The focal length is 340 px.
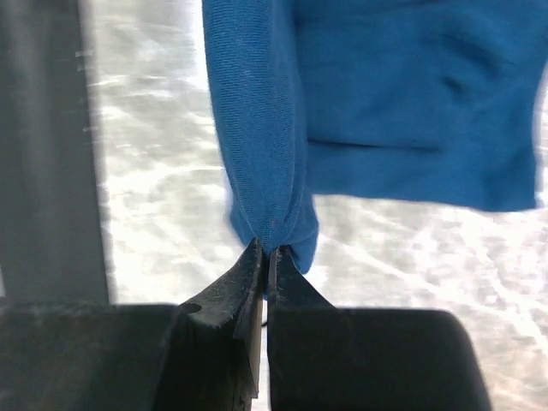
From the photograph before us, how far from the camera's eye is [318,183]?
0.31 m

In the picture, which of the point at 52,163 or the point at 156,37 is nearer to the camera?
the point at 156,37

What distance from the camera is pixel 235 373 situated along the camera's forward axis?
0.199ft

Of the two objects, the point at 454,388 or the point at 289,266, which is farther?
the point at 289,266

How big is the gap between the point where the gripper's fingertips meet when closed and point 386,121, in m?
0.18

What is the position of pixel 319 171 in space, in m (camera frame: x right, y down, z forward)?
(0.035, -0.029, 0.304)

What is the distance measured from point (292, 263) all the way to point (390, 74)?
0.720 ft

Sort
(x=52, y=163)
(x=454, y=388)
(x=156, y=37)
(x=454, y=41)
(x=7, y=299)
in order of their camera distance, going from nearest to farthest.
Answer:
(x=454, y=388) → (x=454, y=41) → (x=156, y=37) → (x=52, y=163) → (x=7, y=299)

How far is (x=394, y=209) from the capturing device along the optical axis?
0.32m

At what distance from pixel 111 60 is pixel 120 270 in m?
0.20

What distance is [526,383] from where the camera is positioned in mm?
357

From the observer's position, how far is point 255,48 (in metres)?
0.10

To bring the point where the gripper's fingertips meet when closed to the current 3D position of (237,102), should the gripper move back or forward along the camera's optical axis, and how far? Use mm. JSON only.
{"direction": "back", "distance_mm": 37}

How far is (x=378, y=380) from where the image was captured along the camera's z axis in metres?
0.03

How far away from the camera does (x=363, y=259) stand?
32.9 cm

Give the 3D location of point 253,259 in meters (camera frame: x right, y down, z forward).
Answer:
(-0.009, 0.019, 0.115)

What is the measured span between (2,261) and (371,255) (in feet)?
1.23

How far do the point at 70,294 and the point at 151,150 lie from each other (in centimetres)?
18.1

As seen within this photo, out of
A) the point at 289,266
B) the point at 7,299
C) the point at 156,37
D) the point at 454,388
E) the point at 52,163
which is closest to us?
the point at 454,388

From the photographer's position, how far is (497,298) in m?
0.33

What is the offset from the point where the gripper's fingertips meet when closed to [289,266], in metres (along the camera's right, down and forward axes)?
(0.008, 0.002, -0.041)

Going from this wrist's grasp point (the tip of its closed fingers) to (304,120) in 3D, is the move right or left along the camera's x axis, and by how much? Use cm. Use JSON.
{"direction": "right", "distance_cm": 2.5}

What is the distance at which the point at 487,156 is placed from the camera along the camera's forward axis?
0.959ft

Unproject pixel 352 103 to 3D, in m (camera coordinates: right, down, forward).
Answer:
(0.060, -0.084, 0.280)

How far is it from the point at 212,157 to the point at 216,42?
0.687 ft

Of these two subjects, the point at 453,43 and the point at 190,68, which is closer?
the point at 453,43
